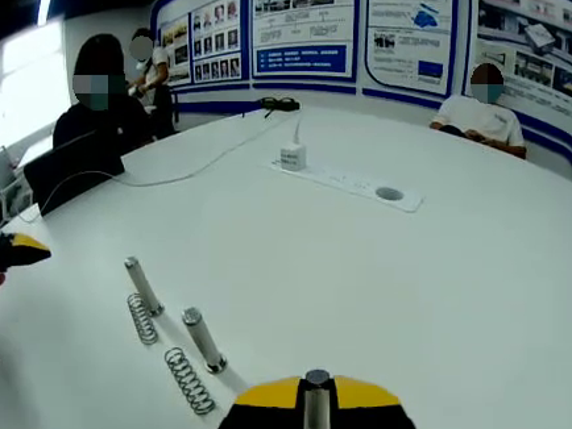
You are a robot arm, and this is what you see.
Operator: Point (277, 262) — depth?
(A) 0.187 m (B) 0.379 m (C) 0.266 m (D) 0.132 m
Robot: C
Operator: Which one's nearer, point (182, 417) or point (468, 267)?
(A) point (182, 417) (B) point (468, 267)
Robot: A
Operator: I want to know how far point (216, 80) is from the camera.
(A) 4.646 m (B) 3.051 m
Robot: B
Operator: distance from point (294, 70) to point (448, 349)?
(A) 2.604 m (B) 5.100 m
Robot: A
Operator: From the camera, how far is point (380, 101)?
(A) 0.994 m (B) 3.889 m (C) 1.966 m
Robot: C
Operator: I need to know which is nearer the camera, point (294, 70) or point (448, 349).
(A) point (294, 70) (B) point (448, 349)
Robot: B
